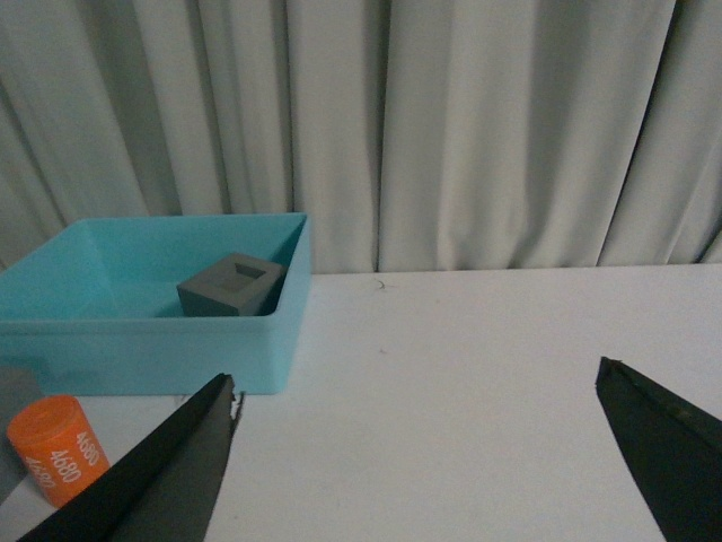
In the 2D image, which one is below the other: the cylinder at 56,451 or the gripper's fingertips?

The cylinder at 56,451

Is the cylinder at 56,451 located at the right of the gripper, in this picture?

Nope

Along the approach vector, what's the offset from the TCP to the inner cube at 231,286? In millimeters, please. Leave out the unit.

343

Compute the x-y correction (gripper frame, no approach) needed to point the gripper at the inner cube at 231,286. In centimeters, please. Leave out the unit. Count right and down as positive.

(-15.1, 18.5)

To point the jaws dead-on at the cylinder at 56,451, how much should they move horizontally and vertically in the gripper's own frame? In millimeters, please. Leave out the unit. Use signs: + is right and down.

(-228, 200)

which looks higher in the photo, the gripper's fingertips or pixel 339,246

Pixel 339,246

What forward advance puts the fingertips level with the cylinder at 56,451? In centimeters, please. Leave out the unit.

13.8

